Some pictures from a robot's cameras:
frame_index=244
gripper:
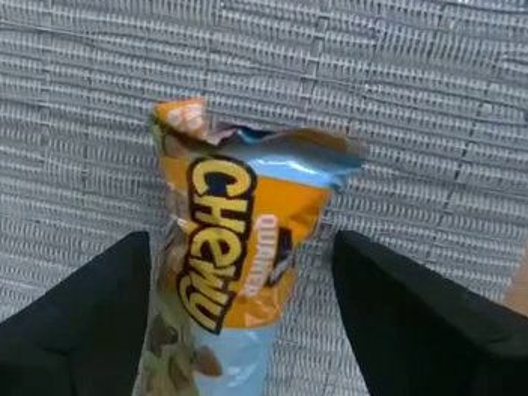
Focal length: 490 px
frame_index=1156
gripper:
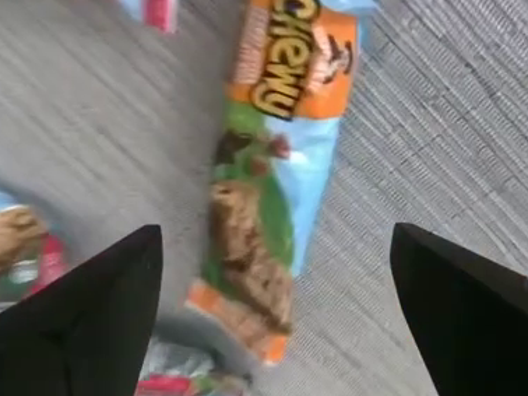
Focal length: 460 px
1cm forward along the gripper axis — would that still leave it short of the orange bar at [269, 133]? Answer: Yes.
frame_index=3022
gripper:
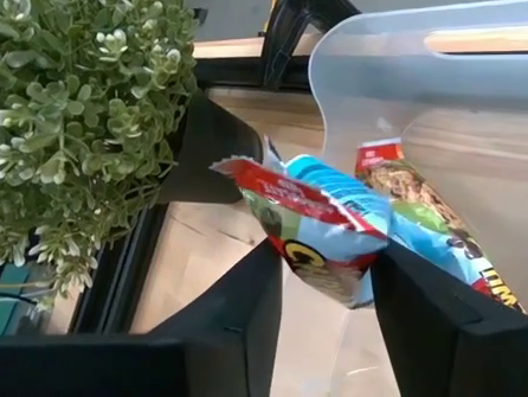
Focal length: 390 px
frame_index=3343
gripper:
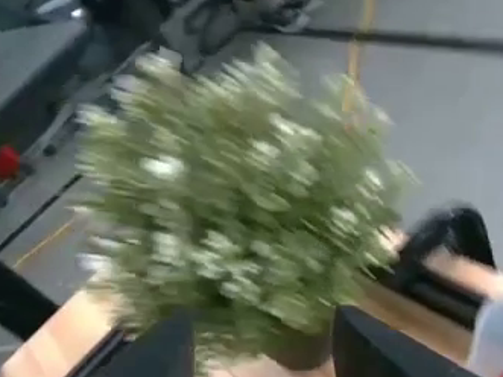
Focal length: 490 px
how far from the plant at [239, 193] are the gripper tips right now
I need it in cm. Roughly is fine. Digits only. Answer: 11
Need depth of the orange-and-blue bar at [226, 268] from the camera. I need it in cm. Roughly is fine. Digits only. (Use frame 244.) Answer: 9
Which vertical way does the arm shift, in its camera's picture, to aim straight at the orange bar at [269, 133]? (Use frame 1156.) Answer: up
